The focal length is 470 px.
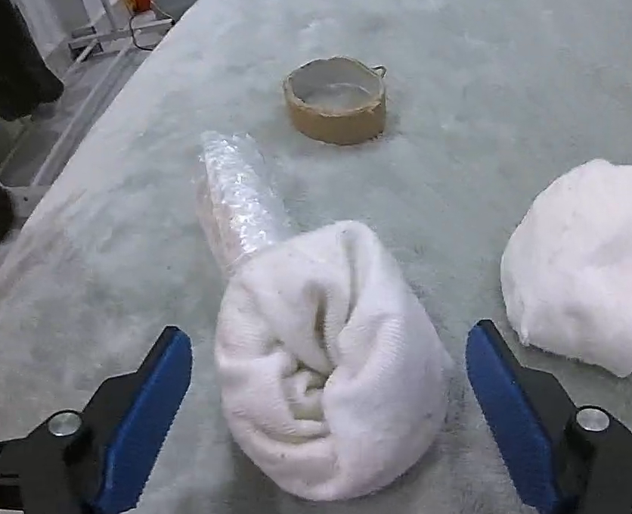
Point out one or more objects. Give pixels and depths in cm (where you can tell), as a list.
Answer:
- white wad [601, 260]: 11.7 cm
- brown tape ring [333, 106]
- white roll [330, 360]: 10.7 cm
- crinkled clear wrap [237, 203]

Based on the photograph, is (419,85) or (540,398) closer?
(540,398)

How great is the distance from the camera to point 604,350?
11.4 cm

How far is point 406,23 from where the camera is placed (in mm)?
267

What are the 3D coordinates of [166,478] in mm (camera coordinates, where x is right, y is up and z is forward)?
(-47, -70, 129)

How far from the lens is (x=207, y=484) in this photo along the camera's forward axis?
0.127 metres

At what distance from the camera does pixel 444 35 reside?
0.253 metres

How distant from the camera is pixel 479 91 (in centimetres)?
21.6

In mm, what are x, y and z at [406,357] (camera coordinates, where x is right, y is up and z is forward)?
(20, -23, 103)

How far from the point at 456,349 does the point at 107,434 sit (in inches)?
4.22

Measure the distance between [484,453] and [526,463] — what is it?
0.050 meters

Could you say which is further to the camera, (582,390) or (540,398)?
(582,390)

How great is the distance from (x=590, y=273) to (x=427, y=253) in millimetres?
62

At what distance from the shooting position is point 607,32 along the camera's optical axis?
0.238m

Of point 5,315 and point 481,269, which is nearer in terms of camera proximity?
point 481,269

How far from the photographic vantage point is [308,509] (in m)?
0.120

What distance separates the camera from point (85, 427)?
0.242 ft

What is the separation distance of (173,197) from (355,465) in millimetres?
147
